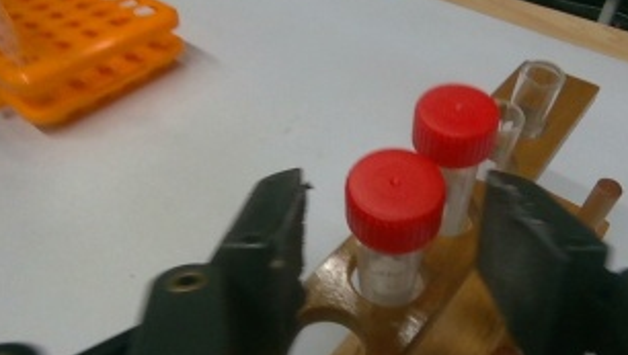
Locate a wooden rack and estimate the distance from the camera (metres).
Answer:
(427,327), 0.118 metres

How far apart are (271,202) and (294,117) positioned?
0.23 meters

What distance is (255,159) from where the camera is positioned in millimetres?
290

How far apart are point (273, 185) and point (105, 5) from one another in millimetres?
321

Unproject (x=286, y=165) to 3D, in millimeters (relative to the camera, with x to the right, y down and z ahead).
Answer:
(-17, -8, 284)

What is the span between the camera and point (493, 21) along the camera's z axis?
1.318 feet

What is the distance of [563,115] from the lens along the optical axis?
17.3cm

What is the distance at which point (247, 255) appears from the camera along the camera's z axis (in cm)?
7.6

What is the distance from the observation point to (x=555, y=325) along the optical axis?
6.9 centimetres

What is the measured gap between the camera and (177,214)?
0.26 metres

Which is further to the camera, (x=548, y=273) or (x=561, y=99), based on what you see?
(x=561, y=99)

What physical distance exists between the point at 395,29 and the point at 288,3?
115mm

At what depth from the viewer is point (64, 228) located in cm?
25.9

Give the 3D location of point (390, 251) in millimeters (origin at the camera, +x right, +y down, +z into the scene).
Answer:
(16, 15, 91)

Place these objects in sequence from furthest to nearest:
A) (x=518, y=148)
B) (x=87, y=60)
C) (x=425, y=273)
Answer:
(x=87, y=60) → (x=518, y=148) → (x=425, y=273)

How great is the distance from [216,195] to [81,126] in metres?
0.13

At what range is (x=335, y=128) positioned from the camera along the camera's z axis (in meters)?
0.31

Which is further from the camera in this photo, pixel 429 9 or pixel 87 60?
pixel 429 9
